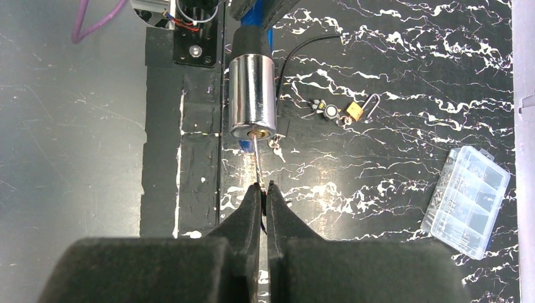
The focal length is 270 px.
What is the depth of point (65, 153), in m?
0.398
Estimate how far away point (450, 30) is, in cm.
61.2
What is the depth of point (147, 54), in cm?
43.5
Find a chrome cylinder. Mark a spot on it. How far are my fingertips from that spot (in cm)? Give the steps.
Where the fingertips would meet: pixel (264, 189), depth ≈ 14.9 cm
Chrome cylinder: pixel (251, 86), depth ≈ 13.4 cm
Forward = object depth - fingertip depth = 13.4 - 14.9 = -1.5 cm
Right of the fingertips ≈ -0.6 cm
Down from the fingertips ≈ -5.2 cm
Straight-line distance = √(forward² + right² + down²) = √((-1.5)² + (-0.6)² + (-5.2)²) = 5.4 cm
